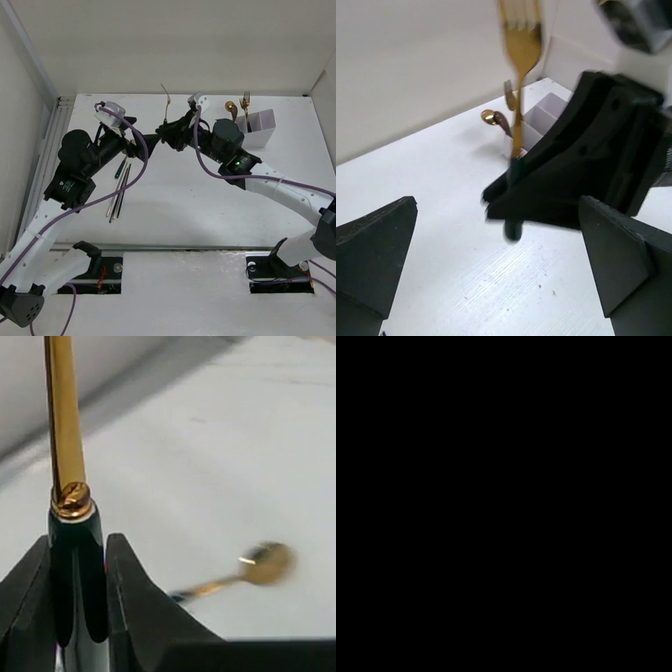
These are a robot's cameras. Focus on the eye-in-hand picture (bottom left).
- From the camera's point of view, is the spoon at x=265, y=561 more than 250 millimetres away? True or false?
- true
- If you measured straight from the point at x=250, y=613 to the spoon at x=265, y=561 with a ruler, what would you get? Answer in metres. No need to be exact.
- 0.05 metres
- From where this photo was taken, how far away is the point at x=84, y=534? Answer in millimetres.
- 119 millimetres
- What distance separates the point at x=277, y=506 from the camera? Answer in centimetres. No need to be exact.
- 56 centimetres
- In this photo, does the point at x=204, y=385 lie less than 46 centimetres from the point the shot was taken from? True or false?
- false
